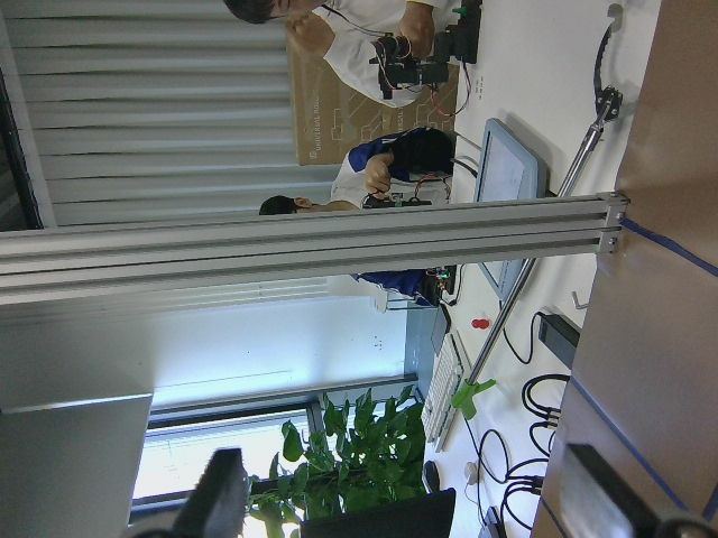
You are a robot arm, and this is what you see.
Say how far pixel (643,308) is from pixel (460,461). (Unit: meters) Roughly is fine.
0.96 m
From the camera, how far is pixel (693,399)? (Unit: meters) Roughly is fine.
0.51 m
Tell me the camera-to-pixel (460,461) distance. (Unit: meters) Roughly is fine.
1.39 m
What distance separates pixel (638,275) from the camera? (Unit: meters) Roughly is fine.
0.57 m
